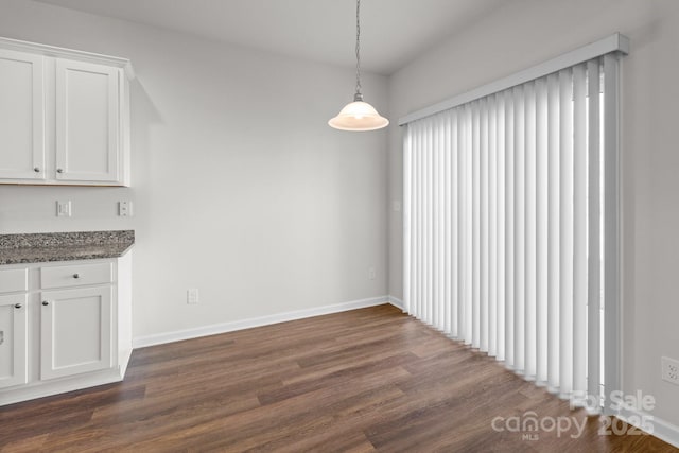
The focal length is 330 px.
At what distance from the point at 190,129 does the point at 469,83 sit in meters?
2.54

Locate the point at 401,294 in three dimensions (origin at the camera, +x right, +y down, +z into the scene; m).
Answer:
(0.74, 0.81, 3.90)

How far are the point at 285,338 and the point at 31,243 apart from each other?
84.3 inches

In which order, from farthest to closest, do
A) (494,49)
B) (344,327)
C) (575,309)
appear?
(344,327) → (494,49) → (575,309)

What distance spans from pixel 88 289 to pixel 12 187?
1.08 metres

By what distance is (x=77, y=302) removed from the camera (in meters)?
2.18

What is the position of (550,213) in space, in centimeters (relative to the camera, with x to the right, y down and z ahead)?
(141, -9, 219)

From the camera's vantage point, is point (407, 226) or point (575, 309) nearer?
point (575, 309)

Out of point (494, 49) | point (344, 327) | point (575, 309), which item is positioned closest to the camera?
point (575, 309)

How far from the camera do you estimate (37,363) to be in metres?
2.09

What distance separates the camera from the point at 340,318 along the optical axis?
3.57 m

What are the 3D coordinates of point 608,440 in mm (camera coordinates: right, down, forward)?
(1416, 1128, 1724)

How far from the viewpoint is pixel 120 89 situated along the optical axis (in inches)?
99.0

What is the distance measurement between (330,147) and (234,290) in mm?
1839

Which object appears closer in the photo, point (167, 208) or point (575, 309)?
point (575, 309)

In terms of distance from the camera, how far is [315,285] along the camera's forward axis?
12.1ft

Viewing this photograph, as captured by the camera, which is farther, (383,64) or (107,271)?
(383,64)

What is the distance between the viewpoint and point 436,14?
2709 millimetres

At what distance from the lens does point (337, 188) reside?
12.3 ft

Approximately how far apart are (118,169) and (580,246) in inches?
130

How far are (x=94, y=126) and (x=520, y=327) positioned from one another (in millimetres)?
3521

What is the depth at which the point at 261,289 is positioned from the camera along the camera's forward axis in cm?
339

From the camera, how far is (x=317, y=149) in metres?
3.62
